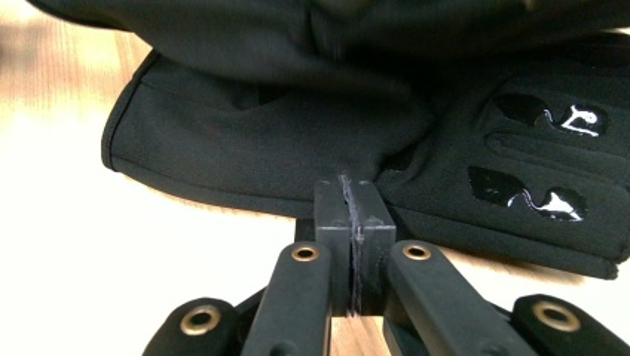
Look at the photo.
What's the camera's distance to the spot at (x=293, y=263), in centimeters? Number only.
6.7
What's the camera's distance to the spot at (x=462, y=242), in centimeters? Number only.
11.3
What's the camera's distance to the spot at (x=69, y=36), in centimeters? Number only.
20.8
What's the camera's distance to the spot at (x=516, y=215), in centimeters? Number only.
10.6
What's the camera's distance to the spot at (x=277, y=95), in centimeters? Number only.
14.7
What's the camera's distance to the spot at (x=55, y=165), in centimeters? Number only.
15.9
